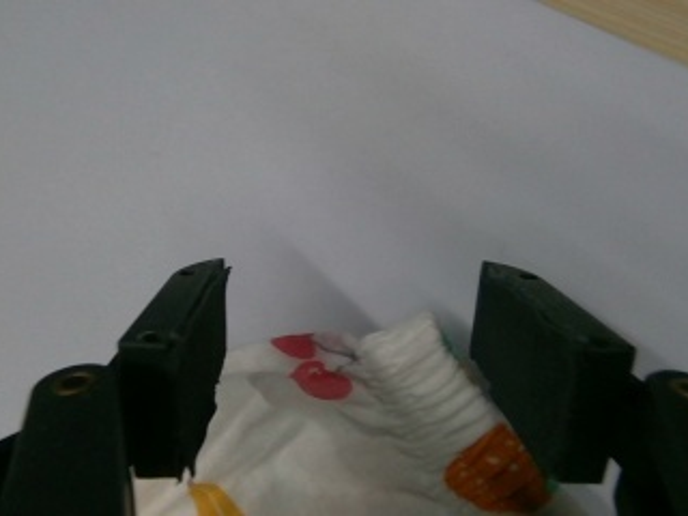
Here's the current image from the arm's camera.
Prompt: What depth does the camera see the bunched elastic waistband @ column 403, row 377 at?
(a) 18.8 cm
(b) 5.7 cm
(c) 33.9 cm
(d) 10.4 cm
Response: (d)

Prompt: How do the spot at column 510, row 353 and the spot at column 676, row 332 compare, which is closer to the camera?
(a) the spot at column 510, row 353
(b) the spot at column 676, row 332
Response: (a)

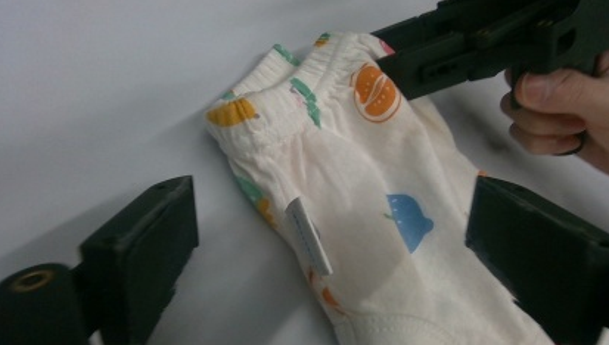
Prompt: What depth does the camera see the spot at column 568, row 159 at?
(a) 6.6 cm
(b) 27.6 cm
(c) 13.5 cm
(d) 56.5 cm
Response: (b)

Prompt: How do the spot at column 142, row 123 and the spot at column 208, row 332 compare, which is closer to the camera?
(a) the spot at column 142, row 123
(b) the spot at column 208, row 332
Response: (b)

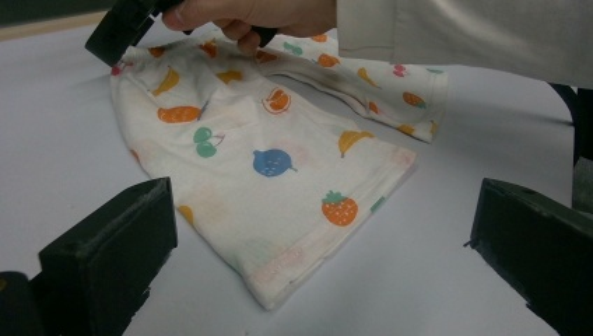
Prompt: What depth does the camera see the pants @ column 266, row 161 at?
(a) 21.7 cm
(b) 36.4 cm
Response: (a)

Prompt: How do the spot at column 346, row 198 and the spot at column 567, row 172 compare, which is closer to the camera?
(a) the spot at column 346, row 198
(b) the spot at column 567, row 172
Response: (a)

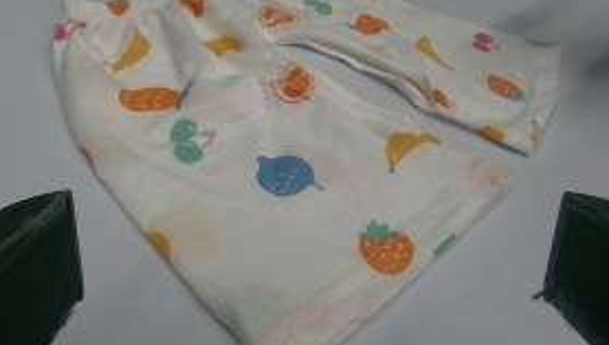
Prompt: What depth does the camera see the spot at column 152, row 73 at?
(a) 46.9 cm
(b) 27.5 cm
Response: (b)

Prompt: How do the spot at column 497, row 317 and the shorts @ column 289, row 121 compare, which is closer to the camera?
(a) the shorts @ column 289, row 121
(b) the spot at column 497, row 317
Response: (b)

